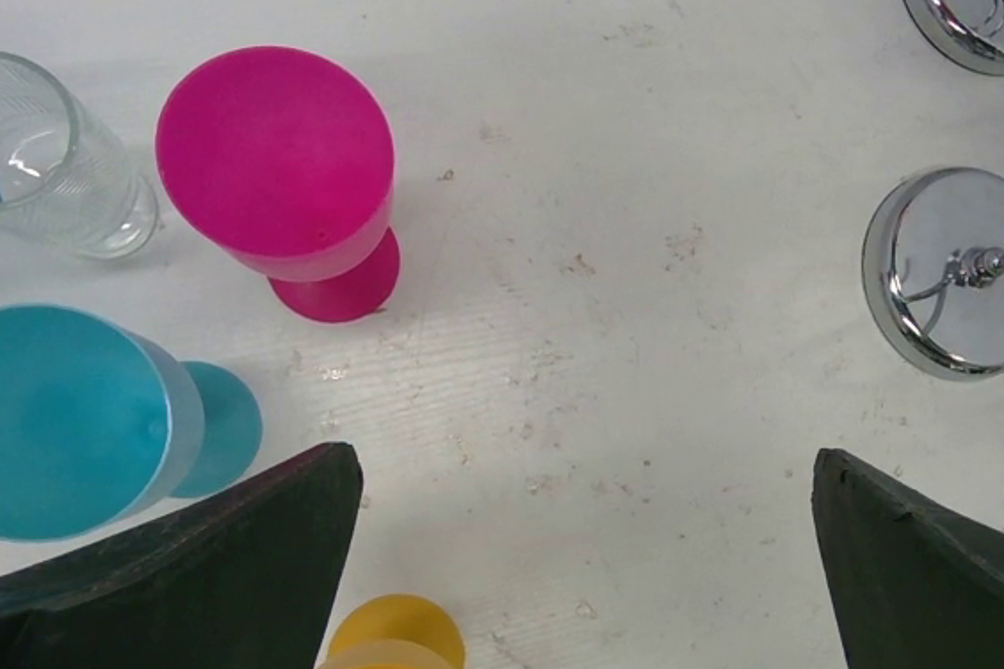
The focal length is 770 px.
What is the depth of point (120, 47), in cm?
42.9
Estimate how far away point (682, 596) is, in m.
0.472
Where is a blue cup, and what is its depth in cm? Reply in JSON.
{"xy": [61, 427], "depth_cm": 29.6}
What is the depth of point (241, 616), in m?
0.103
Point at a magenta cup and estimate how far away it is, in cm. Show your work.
Location: (276, 143)
Edge pixels: (230, 253), (368, 90)
Apparent size = √((368 − 230)² + (253 − 90)²) = 214 px
Actual size ≈ 8.1 cm
Depth = focal length × actual size ÷ apparent size = 770 × 8.1 ÷ 214 = 29.1 cm
